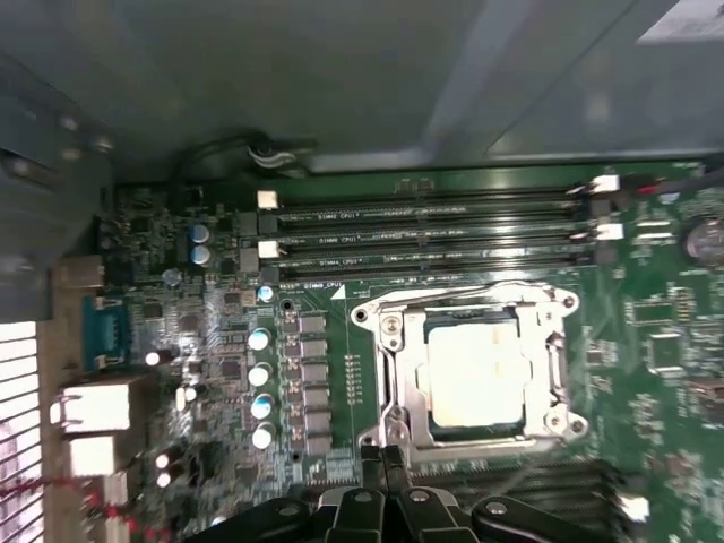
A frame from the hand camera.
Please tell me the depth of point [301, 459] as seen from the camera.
Approximately 195 millimetres.
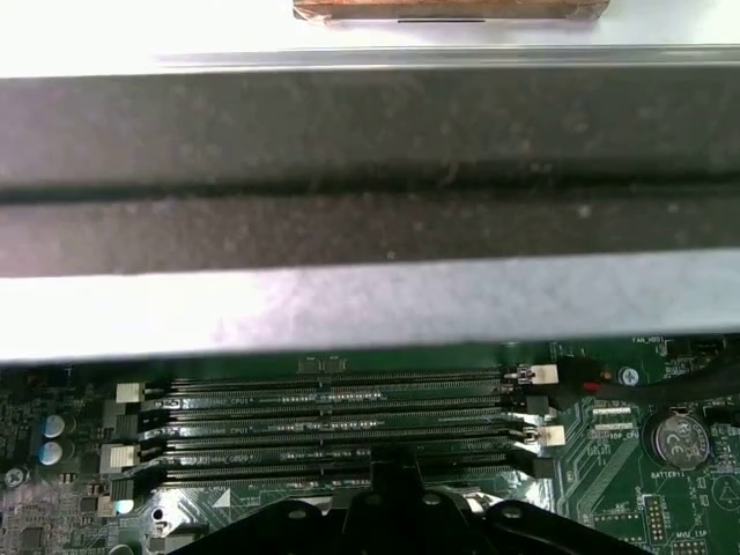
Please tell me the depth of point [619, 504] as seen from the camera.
Approximately 168 millimetres.
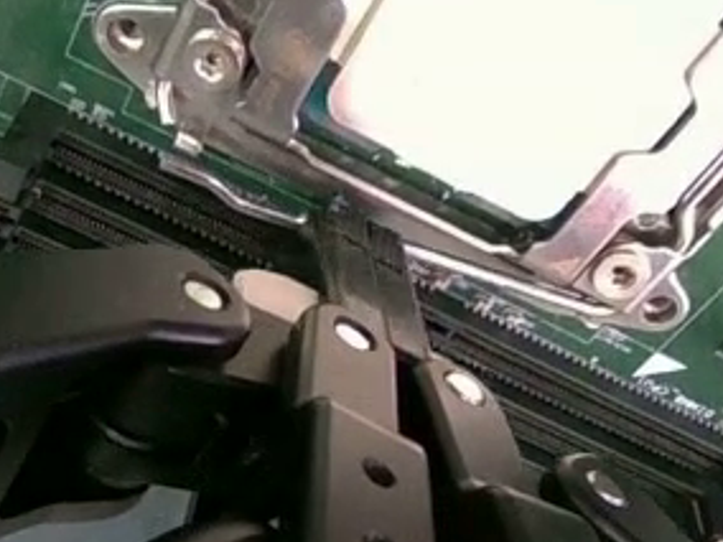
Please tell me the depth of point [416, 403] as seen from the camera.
Approximately 123 millimetres.
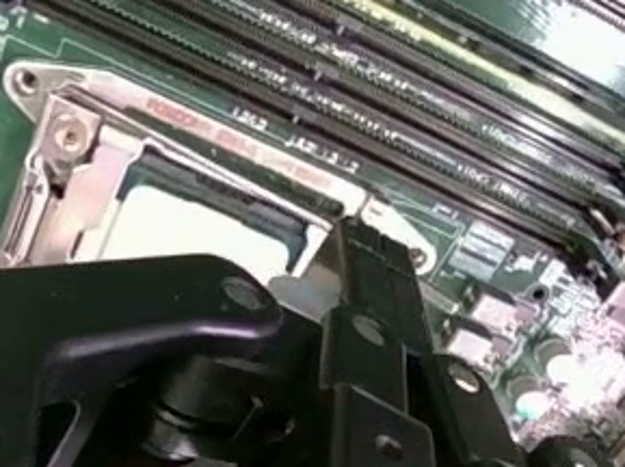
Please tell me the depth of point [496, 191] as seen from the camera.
Approximately 195 millimetres.
